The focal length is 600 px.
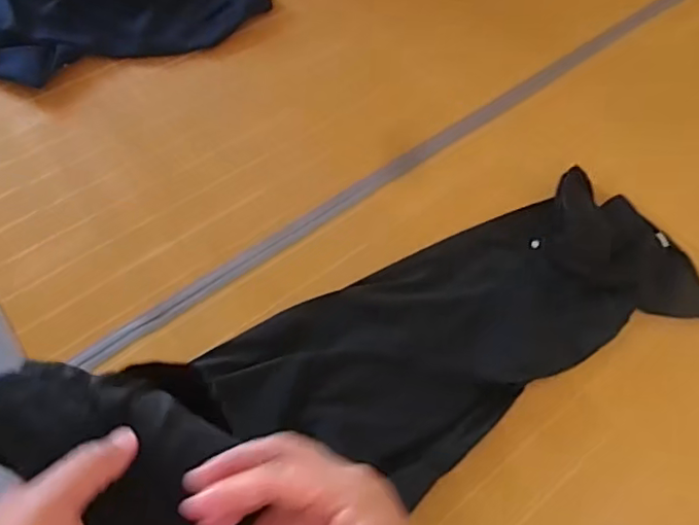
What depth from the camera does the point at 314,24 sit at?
42.18 inches

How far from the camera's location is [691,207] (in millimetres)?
1132

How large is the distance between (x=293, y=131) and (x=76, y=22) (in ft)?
1.311

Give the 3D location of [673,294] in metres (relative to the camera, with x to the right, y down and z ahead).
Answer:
(0.402, 0.038, 0.793)

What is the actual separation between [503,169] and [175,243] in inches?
20.09

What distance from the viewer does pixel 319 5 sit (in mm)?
1088

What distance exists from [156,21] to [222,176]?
12.40 inches

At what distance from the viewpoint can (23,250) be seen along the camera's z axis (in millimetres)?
743

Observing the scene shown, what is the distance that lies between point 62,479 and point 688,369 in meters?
0.704

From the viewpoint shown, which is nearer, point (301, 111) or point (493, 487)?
point (493, 487)

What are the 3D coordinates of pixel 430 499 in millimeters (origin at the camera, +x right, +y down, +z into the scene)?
(80, 242, 642)

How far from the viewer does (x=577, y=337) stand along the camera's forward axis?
0.738 metres

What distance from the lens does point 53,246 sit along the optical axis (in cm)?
76.1

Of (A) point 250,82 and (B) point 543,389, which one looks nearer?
(B) point 543,389

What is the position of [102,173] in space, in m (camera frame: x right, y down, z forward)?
(-0.361, -0.131, 0.839)

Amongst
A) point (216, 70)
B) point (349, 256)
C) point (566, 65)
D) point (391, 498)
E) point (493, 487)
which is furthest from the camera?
point (566, 65)

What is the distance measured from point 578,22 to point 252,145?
75.1 centimetres

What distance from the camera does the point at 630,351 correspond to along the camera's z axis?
75.3 cm

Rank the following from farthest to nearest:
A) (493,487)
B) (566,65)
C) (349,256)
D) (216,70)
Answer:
(566,65) → (216,70) → (349,256) → (493,487)

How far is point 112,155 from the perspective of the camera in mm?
857

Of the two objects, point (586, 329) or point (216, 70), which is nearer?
point (586, 329)

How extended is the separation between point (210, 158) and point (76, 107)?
8.76 inches

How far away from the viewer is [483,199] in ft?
2.911
